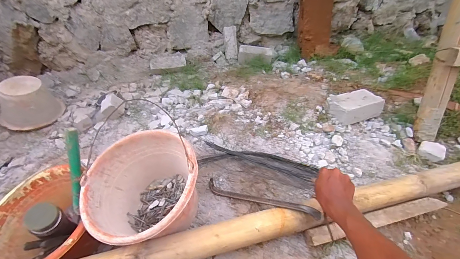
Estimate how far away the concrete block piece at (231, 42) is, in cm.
147.3
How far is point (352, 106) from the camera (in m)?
0.92
